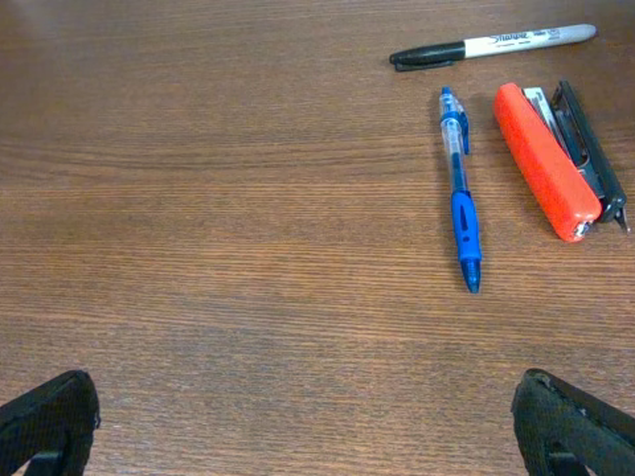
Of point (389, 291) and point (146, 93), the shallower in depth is point (389, 291).
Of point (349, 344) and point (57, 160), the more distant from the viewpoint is point (57, 160).
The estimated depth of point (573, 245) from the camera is 8.5 inches.
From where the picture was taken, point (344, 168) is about 10.4 inches away.
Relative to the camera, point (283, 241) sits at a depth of 9.6 inches.
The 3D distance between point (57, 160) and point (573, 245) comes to 13.2 inches.
